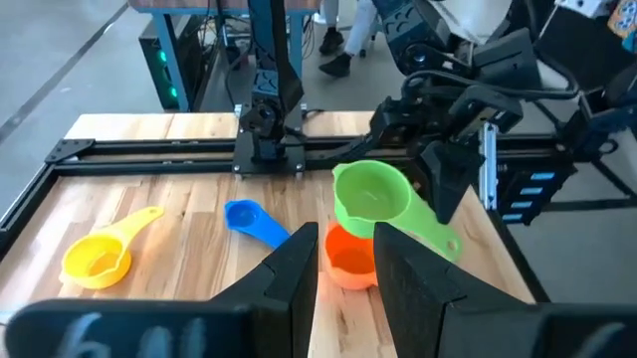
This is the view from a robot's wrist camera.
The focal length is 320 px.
fingertip-to-bowl at (373, 194) lateral offset (inches; positive means right): +1.9
finger-to-orange cup at (347, 261) gap (inches): 14.0
